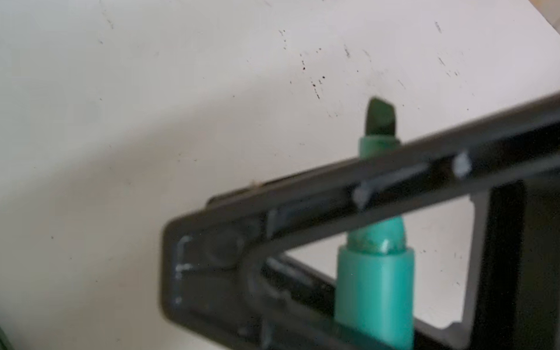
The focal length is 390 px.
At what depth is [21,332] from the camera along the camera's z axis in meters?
0.21

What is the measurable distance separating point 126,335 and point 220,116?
0.453ft

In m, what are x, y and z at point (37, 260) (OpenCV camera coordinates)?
(-0.117, 0.042, 0.224)

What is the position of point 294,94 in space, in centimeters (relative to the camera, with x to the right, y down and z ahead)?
(1.4, -5.6, 30.4)

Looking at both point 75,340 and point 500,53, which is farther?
point 500,53

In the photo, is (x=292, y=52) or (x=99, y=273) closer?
(x=99, y=273)

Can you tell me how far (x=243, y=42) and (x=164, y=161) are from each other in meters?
0.11

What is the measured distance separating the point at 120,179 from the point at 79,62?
81mm

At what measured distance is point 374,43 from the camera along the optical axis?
0.35 m

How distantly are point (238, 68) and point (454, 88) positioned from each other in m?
0.19

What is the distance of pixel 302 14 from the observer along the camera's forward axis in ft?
1.13

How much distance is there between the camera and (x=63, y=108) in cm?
26.6

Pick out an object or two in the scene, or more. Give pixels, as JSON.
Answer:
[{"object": "green marker", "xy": [372, 296]}]

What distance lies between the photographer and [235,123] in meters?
0.28

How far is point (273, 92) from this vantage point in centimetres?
30.0

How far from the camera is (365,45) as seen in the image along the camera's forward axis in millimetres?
343

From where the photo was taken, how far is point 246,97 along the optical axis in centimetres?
29.4

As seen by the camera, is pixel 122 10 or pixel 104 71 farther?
pixel 122 10
